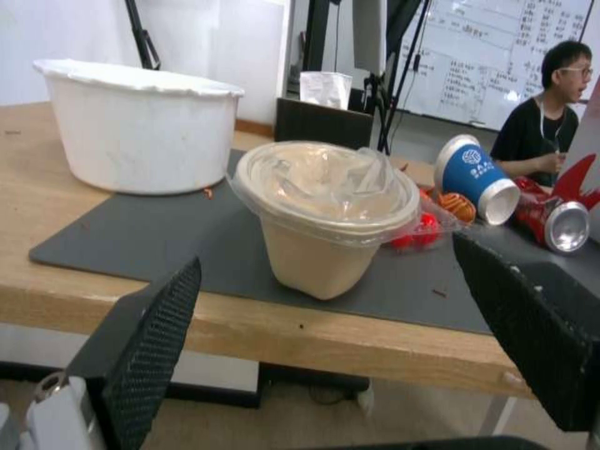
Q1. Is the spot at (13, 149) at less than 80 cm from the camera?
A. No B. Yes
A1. B

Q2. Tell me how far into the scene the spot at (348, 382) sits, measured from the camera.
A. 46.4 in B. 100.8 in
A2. A

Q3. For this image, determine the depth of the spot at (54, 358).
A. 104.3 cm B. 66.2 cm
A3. A

